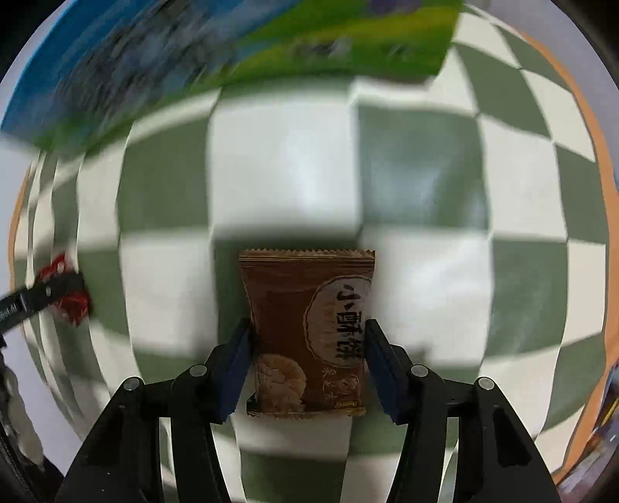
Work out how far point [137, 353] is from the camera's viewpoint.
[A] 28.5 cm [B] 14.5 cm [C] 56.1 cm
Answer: B
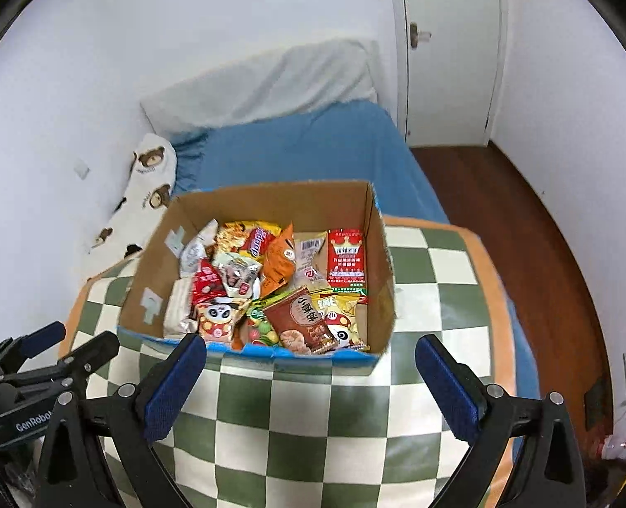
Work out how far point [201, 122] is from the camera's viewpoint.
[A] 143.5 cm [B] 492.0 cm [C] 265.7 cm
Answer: A
